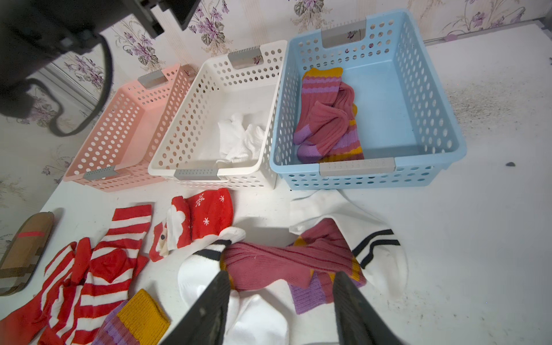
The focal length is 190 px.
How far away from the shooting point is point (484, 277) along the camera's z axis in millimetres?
204

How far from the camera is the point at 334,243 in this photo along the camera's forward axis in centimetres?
22.6

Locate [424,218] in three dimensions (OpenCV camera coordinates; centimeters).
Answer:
(18.7, 5.6, 24.7)

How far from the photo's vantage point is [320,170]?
0.23m

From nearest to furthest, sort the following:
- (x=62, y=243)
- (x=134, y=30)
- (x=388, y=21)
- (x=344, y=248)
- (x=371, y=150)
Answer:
(x=344, y=248), (x=371, y=150), (x=388, y=21), (x=62, y=243), (x=134, y=30)

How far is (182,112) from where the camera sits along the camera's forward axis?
39.1 centimetres

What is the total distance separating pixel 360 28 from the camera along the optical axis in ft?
1.18

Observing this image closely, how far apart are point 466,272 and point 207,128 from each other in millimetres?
486

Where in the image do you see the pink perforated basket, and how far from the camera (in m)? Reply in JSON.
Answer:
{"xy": [119, 128], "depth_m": 0.518}

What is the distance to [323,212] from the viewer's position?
0.28 m

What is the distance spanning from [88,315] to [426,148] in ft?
1.79

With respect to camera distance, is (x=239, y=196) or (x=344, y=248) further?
(x=239, y=196)

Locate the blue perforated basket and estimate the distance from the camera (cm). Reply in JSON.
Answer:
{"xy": [418, 177], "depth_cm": 24.1}

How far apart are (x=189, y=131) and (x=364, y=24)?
1.268ft

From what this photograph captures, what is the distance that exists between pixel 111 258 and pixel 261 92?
422 millimetres

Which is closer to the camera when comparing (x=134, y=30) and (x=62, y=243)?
(x=62, y=243)

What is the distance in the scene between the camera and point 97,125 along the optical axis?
470 mm

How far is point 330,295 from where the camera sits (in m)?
0.23

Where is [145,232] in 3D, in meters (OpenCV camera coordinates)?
(-0.249, 0.106, 0.362)
